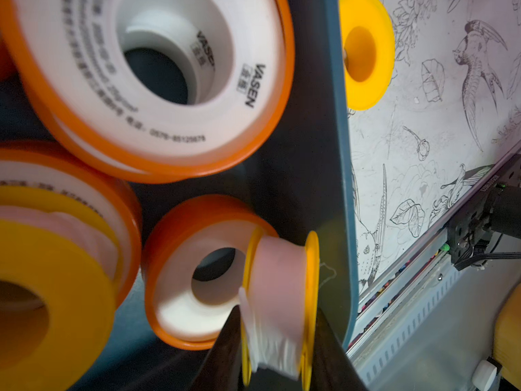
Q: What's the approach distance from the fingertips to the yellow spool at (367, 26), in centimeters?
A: 9.3 cm
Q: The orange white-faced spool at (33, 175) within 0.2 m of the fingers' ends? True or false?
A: true
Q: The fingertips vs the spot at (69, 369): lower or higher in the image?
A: higher
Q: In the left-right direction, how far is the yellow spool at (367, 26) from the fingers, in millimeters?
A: right by 50 mm
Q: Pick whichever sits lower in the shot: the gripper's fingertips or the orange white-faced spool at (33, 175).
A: the gripper's fingertips
